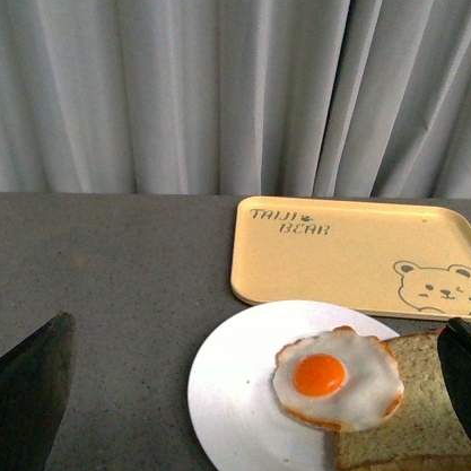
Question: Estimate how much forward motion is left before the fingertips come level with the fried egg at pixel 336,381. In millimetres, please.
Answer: 167 mm

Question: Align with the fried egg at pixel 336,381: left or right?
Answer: right

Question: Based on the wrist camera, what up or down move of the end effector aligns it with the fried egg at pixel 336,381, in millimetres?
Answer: 202 mm down

